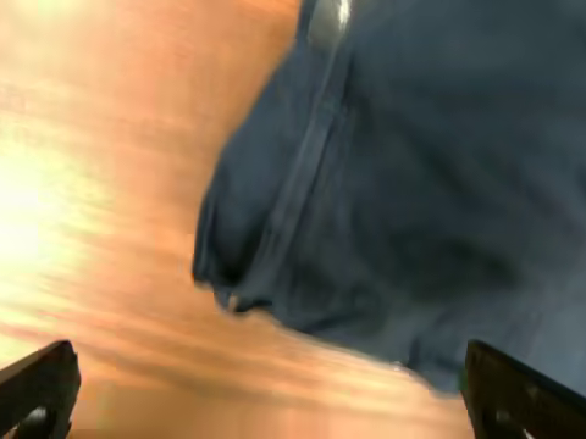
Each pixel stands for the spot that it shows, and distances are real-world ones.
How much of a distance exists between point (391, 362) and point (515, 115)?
0.21 meters

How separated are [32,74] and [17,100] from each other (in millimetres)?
16

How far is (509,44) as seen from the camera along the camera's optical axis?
237mm

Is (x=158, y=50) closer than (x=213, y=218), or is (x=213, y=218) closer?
(x=158, y=50)

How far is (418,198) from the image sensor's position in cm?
26.8

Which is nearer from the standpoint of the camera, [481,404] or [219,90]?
[481,404]

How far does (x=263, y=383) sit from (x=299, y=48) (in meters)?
0.24

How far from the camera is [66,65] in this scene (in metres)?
0.20

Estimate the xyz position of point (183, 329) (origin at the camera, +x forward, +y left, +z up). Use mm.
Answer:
(277, 78, -78)

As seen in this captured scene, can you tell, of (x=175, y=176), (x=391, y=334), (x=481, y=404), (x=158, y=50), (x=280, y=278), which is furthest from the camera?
(x=391, y=334)

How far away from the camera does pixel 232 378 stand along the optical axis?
0.30m

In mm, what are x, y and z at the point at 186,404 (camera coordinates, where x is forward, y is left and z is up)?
(307, 84, -146)

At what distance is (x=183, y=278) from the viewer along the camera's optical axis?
26.0 centimetres

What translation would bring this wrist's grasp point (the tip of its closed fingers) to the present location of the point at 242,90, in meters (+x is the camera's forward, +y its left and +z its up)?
(0.124, 0.023, 0.105)

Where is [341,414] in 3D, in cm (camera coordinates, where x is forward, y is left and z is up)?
(34.4, -4.2, -16.9)

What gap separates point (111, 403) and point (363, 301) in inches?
8.07

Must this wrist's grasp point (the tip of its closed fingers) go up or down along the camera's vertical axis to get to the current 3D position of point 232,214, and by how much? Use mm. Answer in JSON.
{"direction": "up", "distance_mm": 37}

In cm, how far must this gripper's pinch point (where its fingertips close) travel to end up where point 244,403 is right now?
25.3

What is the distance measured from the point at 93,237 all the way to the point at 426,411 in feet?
1.05

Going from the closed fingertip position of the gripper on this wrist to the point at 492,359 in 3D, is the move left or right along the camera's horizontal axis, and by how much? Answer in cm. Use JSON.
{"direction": "right", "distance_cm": 4.8}

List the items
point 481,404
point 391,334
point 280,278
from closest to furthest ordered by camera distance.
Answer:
point 481,404 < point 280,278 < point 391,334

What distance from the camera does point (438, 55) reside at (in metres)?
0.23

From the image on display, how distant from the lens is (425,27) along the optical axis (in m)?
0.22

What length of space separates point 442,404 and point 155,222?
0.30 metres

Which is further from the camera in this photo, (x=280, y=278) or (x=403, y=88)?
(x=280, y=278)

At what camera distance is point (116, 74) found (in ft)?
0.67

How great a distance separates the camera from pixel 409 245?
28.3 centimetres
